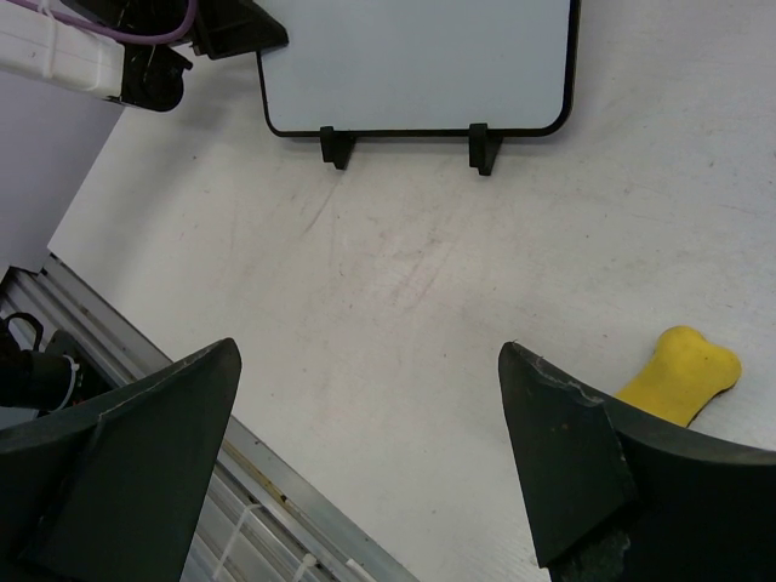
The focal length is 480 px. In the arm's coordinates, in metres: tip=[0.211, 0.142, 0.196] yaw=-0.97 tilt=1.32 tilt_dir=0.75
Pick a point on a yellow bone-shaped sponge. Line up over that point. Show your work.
Yellow bone-shaped sponge: pixel (688, 370)
Going straight down, the gripper lands at: (523, 423)
Error right in the image ≈ 0.094 m
Error up in the image ≈ 0.019 m
Image right, in the arm's axes = (cos(yaw), sin(yaw)) = (cos(-0.97), sin(-0.97)) = (0.565, -0.825)
Image up, in the arm's axes = (-sin(yaw), cos(yaw)) = (0.825, 0.565)
Move = error right * image right + error up * image up = 0.094 * (0.565, -0.825) + 0.019 * (0.825, 0.565) = (0.069, -0.067) m
Target = tip + move = (0.211, 0.142) + (0.069, -0.067) = (0.280, 0.075) m
Length of the move = sqrt(0.069^2 + (-0.067)^2) = 0.096 m
Lined up before the move (within 0.02 m)? 0.096 >= 0.02, so no
